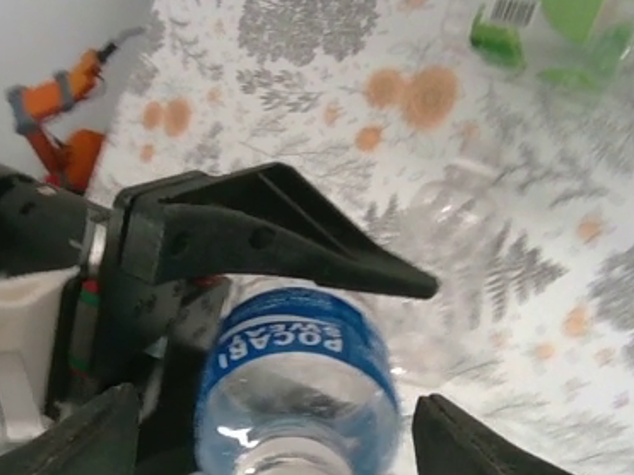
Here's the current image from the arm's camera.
Is the green-labelled bottle at (552,21) within a 20 cm straight-line reach from the fingertips of the gripper?
a) Yes b) No
Answer: b
Pick the unlabelled bottle at (450,224) as your reference: is the green-labelled bottle at (552,21) to the left or to the right in the frame?
a) left b) right
Answer: b
Compared to the green-labelled bottle at (552,21), which way vertically is the unlabelled bottle at (450,224) in the image, down or up?
a) down b) up
Answer: a
